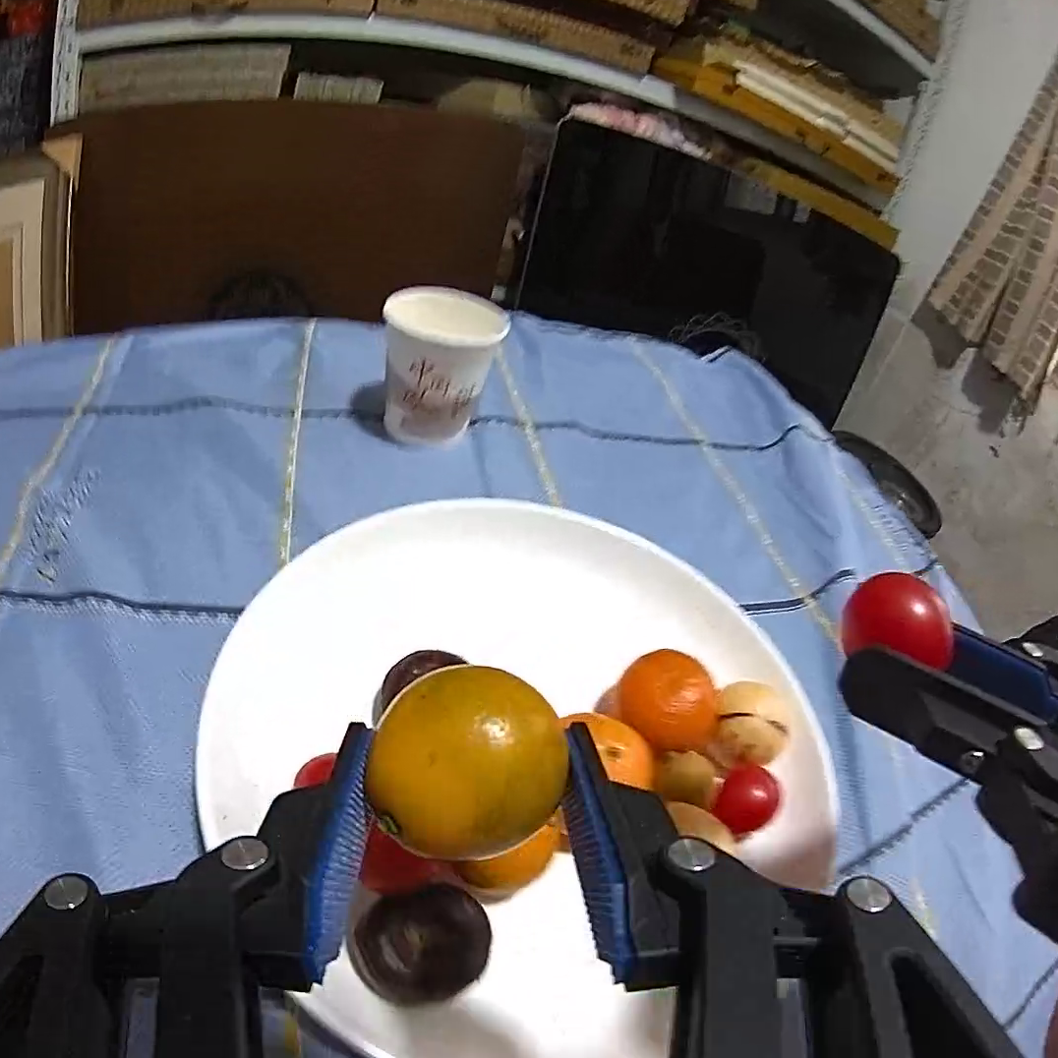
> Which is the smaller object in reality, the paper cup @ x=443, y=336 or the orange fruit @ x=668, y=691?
orange fruit
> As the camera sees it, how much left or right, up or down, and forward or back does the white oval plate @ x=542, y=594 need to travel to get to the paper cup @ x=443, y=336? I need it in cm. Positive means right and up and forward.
[-4.8, +13.9, +1.7]
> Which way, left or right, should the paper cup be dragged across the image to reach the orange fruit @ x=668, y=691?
right
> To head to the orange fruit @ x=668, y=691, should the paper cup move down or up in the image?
down
